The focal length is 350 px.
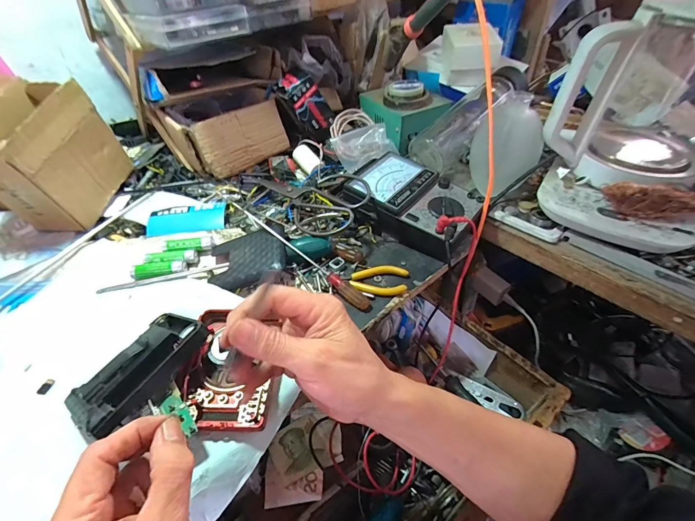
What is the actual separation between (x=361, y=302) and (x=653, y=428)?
55.3cm

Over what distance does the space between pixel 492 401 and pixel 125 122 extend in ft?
2.603

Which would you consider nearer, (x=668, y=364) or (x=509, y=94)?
(x=509, y=94)

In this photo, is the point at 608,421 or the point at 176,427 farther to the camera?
the point at 608,421

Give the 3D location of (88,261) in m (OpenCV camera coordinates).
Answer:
(-0.337, 0.002, 0.455)

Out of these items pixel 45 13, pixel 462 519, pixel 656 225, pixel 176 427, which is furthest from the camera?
pixel 45 13

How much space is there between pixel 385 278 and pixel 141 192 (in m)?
0.418

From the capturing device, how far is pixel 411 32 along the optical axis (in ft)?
1.522

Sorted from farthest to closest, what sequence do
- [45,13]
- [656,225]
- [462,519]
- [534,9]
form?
[534,9]
[45,13]
[656,225]
[462,519]

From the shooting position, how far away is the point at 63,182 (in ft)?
1.472

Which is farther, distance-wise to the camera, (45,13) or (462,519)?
(45,13)

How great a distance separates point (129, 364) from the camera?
1.023 ft

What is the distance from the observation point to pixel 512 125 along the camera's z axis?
448 mm

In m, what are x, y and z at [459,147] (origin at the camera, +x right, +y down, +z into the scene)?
(0.183, -0.184, 0.569)

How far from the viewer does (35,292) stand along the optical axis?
0.432 m

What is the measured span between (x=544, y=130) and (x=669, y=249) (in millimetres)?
197

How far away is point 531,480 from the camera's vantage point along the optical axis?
282mm

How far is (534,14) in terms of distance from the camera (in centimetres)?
75.0

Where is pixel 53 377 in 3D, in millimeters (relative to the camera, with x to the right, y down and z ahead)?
(-297, 118, 353)

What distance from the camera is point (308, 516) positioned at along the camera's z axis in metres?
0.360

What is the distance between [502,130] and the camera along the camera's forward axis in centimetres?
45.4

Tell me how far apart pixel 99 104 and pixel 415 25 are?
1.982 ft

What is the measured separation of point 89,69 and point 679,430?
1171mm
